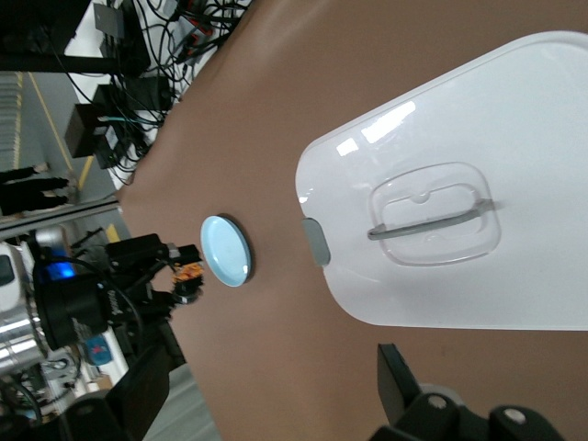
the depth at point (x=213, y=357)?
1127 mm
Point (x=274, y=329) from point (x=220, y=347), distance?
313 mm
From this vantage point, how far off is point (x=419, y=91)?
323 mm
Looking at this photo, what's the depth of point (x=23, y=23)?
821 mm
